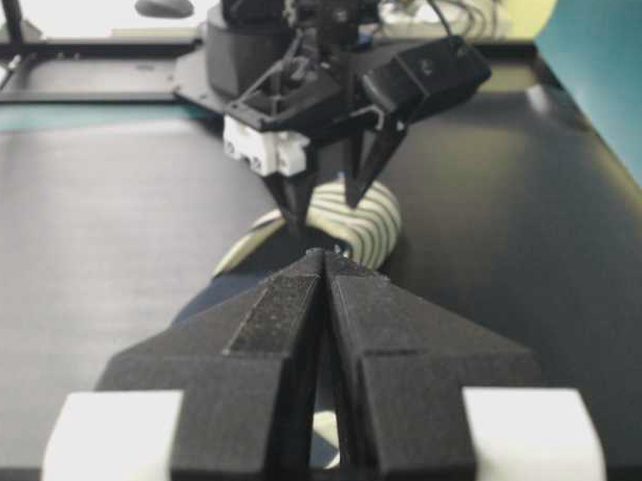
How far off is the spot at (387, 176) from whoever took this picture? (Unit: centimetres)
76.4 cm.
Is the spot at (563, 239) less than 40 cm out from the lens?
No.
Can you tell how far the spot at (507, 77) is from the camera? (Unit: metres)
Looks like 1.000 m.
